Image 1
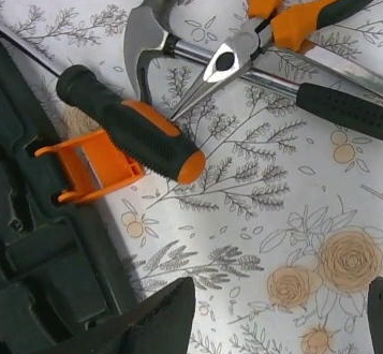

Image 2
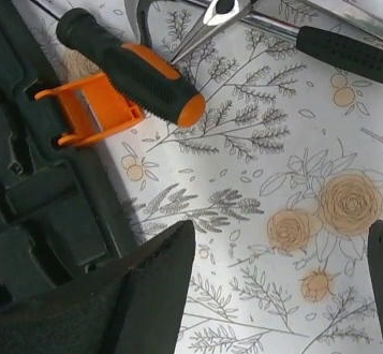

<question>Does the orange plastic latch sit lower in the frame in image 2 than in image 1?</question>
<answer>no</answer>
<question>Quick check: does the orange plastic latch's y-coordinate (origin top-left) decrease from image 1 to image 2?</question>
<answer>yes</answer>
